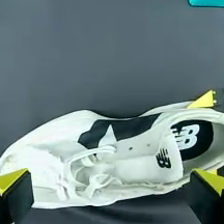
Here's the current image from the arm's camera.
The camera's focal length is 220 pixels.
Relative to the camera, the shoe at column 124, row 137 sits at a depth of 203 millimeters.
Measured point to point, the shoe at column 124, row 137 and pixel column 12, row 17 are 236 millimeters apart.
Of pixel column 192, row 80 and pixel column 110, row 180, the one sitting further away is pixel column 192, row 80.
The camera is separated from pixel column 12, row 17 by 276 millimeters.
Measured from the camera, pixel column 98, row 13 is 291 millimeters away.
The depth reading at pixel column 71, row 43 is 286 millimeters.
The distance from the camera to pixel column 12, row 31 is 276 millimeters.
